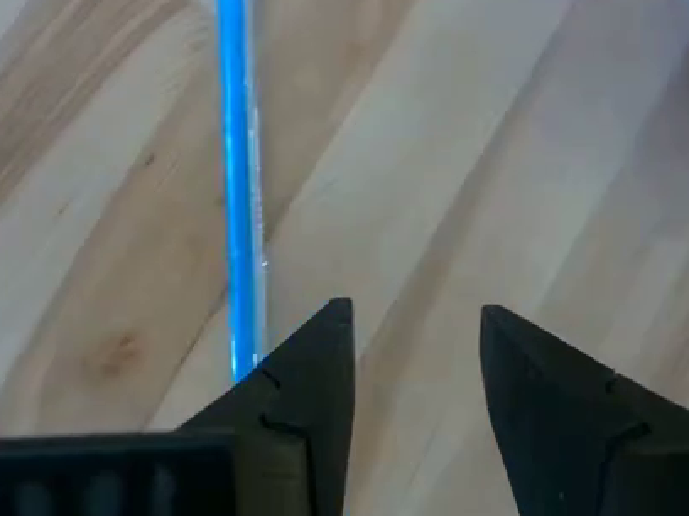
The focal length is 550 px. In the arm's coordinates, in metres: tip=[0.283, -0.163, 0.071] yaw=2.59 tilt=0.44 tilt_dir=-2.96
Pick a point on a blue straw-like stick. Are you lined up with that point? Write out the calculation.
Blue straw-like stick: pixel (232, 144)
Where the gripper would land: (341, 281)
Error right in the image ~ -0.032 m
Error up in the image ~ 0.041 m
Image right, in the arm's axes = (cos(yaw), sin(yaw)) = (cos(2.59), sin(2.59)) = (-0.852, 0.524)
Image up, in the arm's axes = (-sin(yaw), cos(yaw)) = (-0.524, -0.852)
Move = error right * image right + error up * image up = -0.032 * (-0.852, 0.524) + 0.041 * (-0.524, -0.852) = (0.006, -0.052) m
New position = tip + move = (0.283, -0.163) + (0.006, -0.052) = (0.289, -0.215) m
Length of the move = sqrt(0.006**2 + (-0.052)**2) = 0.052 m
Lined up (within 0.02 m)? 0.052 >= 0.02, so no
